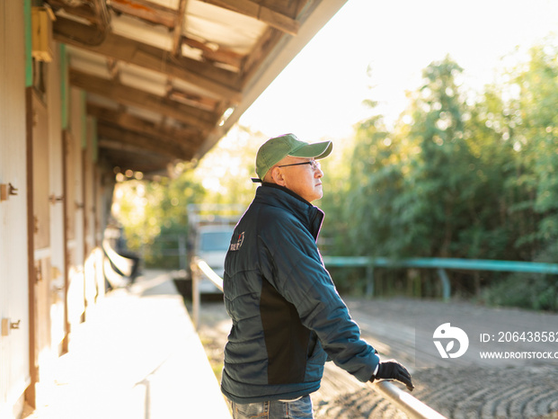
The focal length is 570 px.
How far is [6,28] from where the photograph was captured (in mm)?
3649

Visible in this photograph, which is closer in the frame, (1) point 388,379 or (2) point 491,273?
(1) point 388,379

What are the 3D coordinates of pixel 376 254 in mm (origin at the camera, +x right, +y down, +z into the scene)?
(2496, 1157, 14667)

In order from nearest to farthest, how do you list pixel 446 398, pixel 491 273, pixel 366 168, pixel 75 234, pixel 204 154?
pixel 446 398 < pixel 75 234 < pixel 204 154 < pixel 491 273 < pixel 366 168

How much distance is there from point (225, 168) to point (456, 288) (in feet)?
88.1

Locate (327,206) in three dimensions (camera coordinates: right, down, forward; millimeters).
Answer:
(1599, -103, 18955)

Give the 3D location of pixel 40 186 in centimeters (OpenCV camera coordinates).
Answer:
(-201, -19, 484)

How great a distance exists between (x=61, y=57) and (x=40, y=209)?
8.04 feet

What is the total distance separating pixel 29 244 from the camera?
166 inches

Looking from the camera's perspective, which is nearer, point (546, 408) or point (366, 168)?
point (546, 408)

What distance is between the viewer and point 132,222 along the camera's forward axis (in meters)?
42.9

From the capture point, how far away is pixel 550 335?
7521 millimetres

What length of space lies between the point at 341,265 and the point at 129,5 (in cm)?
1175

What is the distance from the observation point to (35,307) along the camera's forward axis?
4.52 m

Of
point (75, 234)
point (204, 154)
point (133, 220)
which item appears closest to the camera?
point (75, 234)

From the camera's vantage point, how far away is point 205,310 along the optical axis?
12094mm

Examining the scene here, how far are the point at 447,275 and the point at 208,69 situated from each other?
892 centimetres

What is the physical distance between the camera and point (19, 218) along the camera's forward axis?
12.9 ft

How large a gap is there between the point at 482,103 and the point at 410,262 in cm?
415

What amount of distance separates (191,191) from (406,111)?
18907 millimetres

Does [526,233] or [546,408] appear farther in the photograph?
[526,233]

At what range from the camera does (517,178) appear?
1267 cm

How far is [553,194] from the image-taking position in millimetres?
10434
